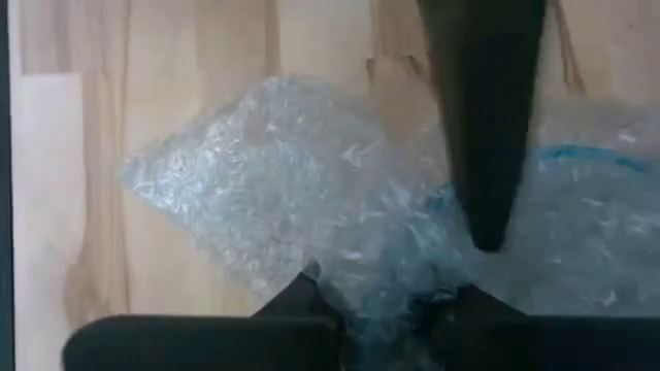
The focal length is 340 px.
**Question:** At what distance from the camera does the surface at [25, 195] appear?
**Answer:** It's about 155 mm away.

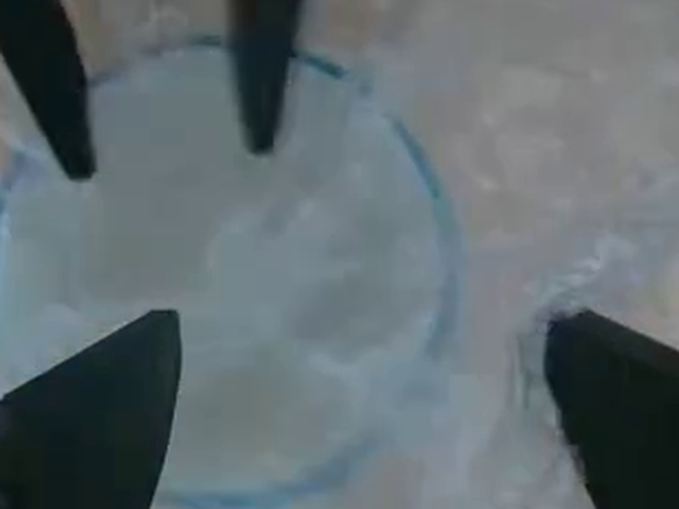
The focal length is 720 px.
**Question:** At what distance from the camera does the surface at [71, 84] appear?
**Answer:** It's about 103 mm away.

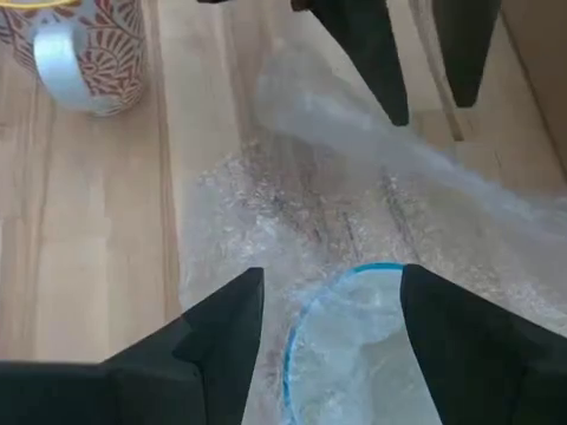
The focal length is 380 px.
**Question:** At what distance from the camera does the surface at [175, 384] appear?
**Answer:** It's about 48 mm away.

